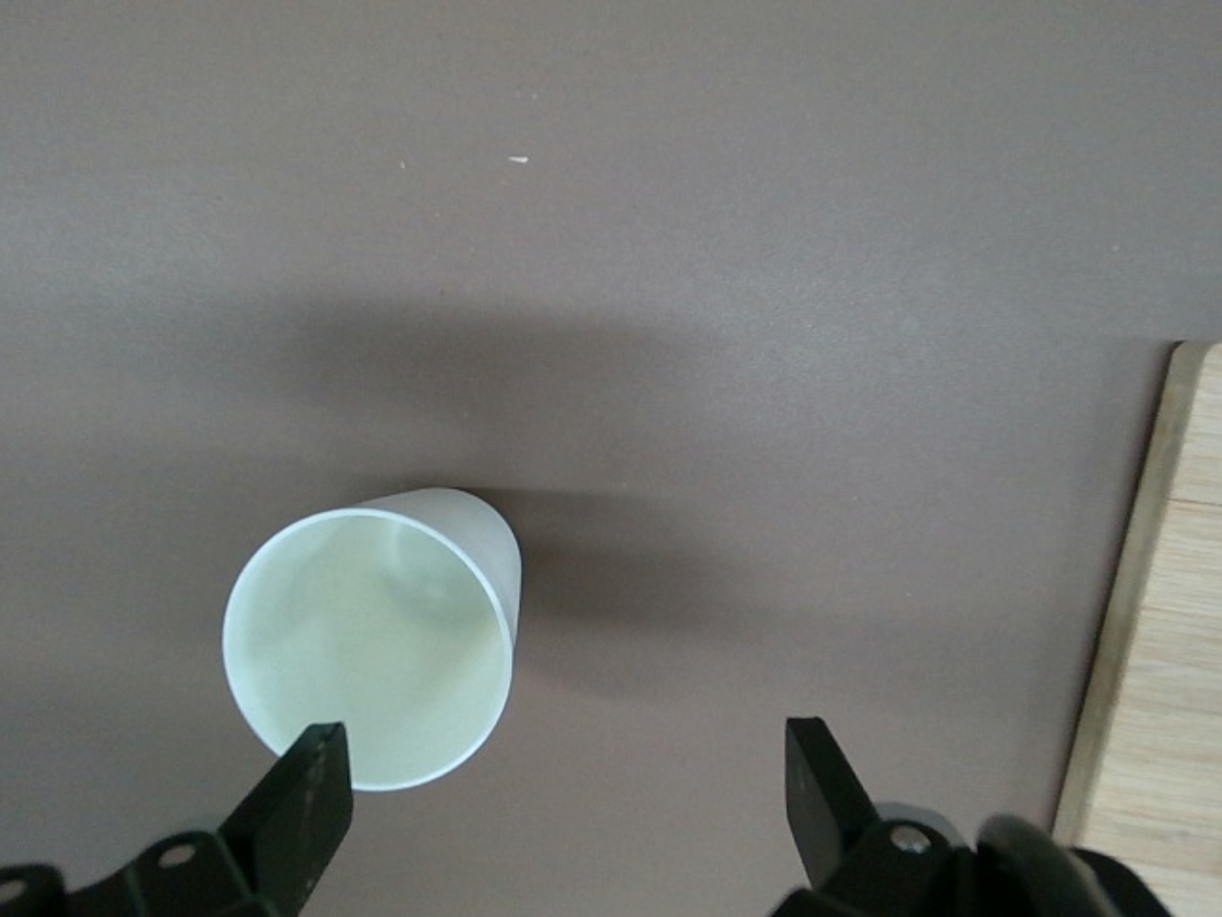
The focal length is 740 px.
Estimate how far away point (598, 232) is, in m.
0.245
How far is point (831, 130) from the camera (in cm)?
23.7
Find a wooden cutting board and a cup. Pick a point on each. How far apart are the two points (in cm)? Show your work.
Wooden cutting board: at (1142, 782), depth ~ 25.6 cm
Cup: at (392, 564), depth ~ 26.4 cm
Difference across the image ~ 27.5 cm
Depth difference = 26.4 - 25.6 = 0.8 cm
Total distance = sqrt(difference across the image**2 + depth difference**2) = sqrt(27.5**2 + 0.8**2) = 27.5 cm
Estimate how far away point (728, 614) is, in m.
0.263
